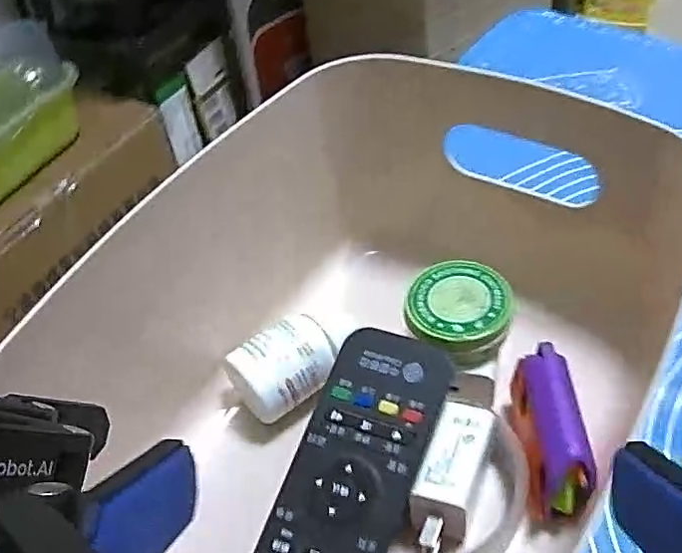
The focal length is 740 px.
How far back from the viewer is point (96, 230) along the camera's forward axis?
0.96 metres

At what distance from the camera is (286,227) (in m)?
0.37

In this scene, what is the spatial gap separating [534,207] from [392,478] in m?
0.16

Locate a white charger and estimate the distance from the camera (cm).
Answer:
[454,462], 28.0 cm

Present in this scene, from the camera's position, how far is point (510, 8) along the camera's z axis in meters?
1.12

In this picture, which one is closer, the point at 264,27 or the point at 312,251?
the point at 312,251

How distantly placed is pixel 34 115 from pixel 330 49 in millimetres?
478

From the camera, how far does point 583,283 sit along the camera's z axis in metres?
0.36

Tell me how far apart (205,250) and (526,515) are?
17.7 cm

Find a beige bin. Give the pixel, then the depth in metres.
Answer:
(239, 218), 0.337 metres

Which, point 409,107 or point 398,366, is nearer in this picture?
point 398,366

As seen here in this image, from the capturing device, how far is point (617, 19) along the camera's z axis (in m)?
1.38

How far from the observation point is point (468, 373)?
318 mm

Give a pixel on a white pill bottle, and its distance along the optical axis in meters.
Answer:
[281, 365], 0.333 meters

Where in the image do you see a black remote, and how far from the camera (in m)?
(349, 487), 0.273 m

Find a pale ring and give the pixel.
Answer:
[499,527]

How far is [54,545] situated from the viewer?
0.08 m

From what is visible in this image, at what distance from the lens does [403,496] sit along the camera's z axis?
0.27m

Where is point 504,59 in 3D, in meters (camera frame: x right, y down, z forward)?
(0.125, -0.170, 0.554)

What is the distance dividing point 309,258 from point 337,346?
1.92 inches

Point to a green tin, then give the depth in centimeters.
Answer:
(459, 305), 32.2 centimeters

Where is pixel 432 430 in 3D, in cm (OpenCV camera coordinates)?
(3.5, 5.9, 28.1)

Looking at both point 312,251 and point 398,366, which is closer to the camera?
point 398,366
